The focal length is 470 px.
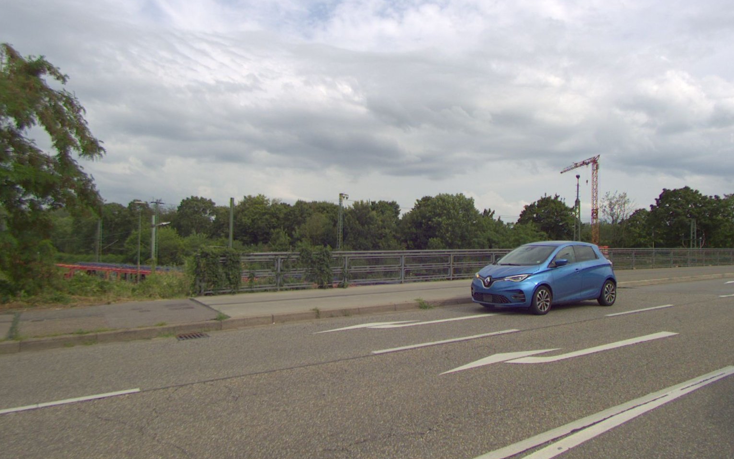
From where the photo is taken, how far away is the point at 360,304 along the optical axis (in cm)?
1041

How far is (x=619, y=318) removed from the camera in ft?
30.4

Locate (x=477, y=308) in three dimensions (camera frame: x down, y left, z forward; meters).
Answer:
(1.75, -2.54, 10.96)

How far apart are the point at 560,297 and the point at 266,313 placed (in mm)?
6338

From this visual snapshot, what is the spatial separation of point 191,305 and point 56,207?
161 inches

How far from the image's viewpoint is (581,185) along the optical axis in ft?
129

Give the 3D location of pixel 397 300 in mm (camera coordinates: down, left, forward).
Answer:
(1592, -708, 11083)

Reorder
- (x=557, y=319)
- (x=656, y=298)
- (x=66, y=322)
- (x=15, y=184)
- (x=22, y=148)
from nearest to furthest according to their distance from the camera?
(x=66, y=322) < (x=557, y=319) < (x=15, y=184) < (x=22, y=148) < (x=656, y=298)

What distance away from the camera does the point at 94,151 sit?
10.1 metres

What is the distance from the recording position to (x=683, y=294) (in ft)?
44.0

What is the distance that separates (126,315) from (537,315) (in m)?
8.10

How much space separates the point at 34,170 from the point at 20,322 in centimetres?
353

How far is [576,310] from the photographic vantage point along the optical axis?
10.4 metres

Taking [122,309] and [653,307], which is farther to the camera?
[653,307]

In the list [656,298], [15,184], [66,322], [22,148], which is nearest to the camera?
[66,322]

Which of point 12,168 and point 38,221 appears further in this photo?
point 38,221

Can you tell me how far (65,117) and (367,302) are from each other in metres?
7.16

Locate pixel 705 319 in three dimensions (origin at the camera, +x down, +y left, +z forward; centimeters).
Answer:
(164, -643, 909)

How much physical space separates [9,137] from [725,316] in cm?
1538

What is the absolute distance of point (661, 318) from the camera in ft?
30.4

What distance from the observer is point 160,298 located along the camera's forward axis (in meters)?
11.1

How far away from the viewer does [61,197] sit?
1069 centimetres

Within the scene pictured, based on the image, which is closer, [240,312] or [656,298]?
[240,312]
